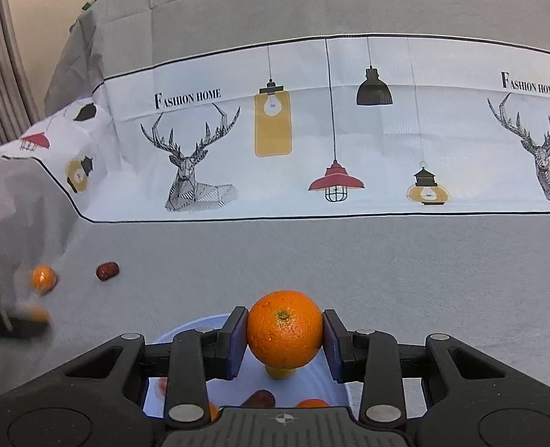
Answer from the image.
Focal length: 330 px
Which is closest to the camera between point (93, 1) and point (292, 281)?

point (292, 281)

Point (538, 423) and point (383, 76): how much farther off is the second one? I need it in mm. Leave out the unit.

437

Find the distance between point (155, 269) and the camera. I need it in mm. Leave out the unit.

413

What is the true 3D distance from point (383, 76) to point (96, 215)? I need it in mm. Leave out the unit.

534

Looking at this photo, what's the depth of point (96, 215)? I need it in mm. Leave out the unit.

532

Report the depth value at point (53, 275). I need it in mm. Leave out the unit.

408

